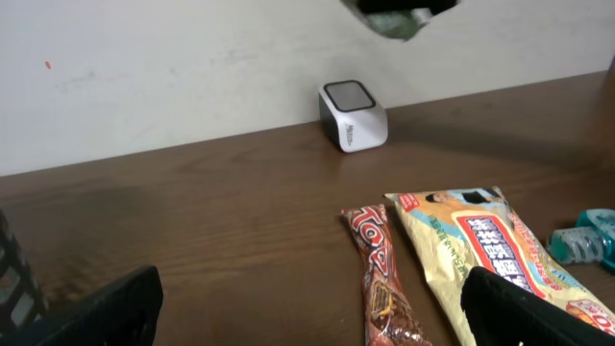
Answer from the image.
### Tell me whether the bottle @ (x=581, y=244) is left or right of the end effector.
Right.

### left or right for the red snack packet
Right.

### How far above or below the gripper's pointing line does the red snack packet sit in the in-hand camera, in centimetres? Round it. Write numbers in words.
Fourteen centimetres down.

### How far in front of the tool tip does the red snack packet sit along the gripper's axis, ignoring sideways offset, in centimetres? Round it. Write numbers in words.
Nine centimetres.

